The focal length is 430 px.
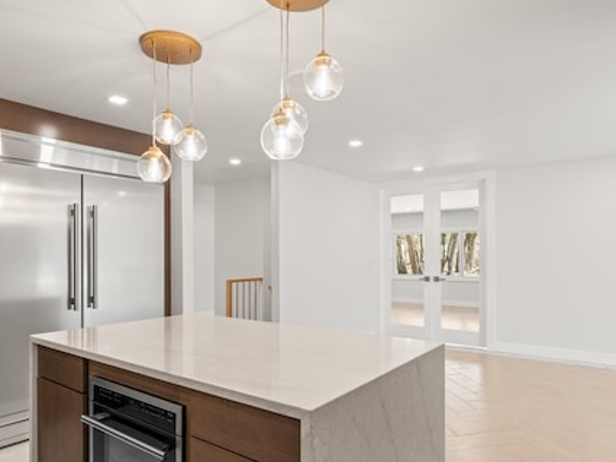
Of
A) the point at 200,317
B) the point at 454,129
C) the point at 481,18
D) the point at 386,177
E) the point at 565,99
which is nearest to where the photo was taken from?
the point at 481,18

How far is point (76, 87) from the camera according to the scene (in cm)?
294

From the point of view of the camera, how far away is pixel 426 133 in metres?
4.10

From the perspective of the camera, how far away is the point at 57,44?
7.75 feet

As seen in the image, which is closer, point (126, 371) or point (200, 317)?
point (126, 371)

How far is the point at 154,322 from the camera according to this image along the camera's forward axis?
8.12 ft

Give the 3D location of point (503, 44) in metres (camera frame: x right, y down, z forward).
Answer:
(1.05, -0.99, 2.36)

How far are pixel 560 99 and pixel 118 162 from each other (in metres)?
3.55

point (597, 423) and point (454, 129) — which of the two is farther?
point (454, 129)

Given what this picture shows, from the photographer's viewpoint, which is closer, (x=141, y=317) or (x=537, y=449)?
(x=537, y=449)

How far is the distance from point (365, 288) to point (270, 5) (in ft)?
16.5

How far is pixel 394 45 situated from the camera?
2377mm

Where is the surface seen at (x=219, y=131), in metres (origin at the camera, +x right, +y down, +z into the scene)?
(-0.82, -0.91, 4.02)

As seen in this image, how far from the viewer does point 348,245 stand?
6245 mm

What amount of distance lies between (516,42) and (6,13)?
2.53m

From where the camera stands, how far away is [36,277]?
10.3 ft

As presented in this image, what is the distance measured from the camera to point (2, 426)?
2907 millimetres

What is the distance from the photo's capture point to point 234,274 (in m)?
6.73

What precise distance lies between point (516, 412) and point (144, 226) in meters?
3.56

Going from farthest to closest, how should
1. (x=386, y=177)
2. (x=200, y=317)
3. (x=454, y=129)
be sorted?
(x=386, y=177), (x=454, y=129), (x=200, y=317)

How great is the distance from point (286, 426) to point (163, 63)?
7.46ft

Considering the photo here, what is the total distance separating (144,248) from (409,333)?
170 inches

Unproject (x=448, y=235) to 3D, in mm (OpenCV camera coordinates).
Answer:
(2029, 78, 6206)
